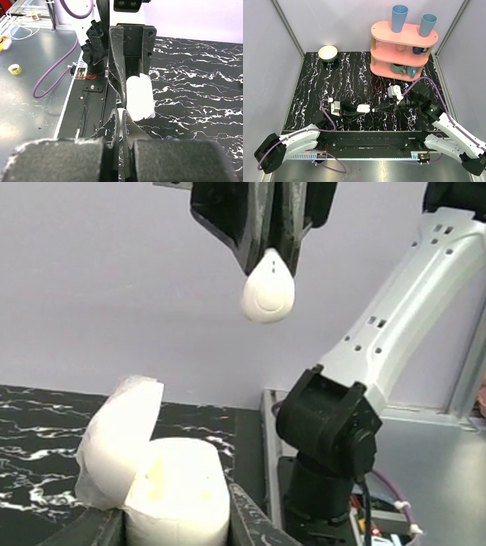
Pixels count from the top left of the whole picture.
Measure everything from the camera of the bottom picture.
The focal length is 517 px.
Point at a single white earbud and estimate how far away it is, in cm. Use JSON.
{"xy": [268, 287], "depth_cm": 15.5}
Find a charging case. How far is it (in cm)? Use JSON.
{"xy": [177, 506], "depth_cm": 10.9}
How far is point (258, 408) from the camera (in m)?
0.836
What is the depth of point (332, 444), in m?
0.446
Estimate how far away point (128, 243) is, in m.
0.730
